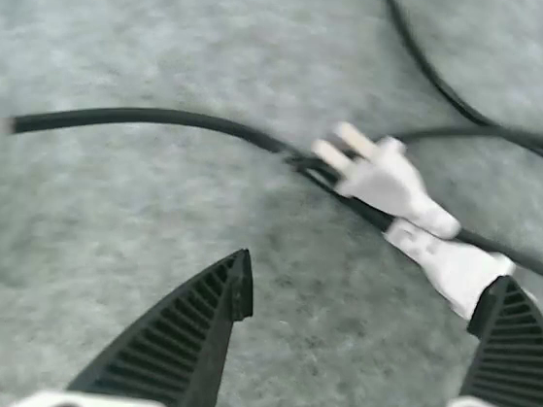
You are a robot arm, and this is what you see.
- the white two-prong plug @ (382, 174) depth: 5.4 inches
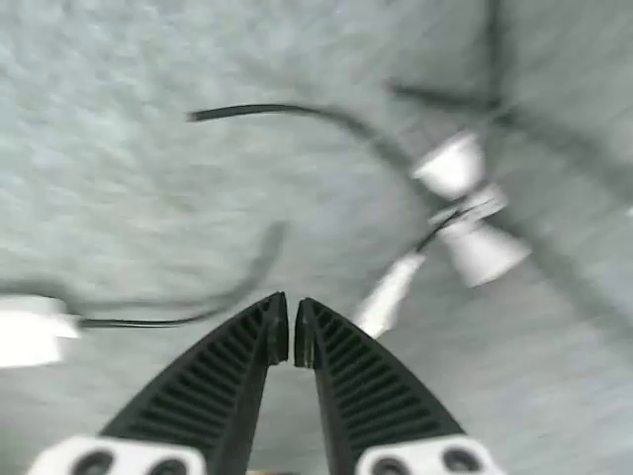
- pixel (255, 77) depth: 7.7 inches
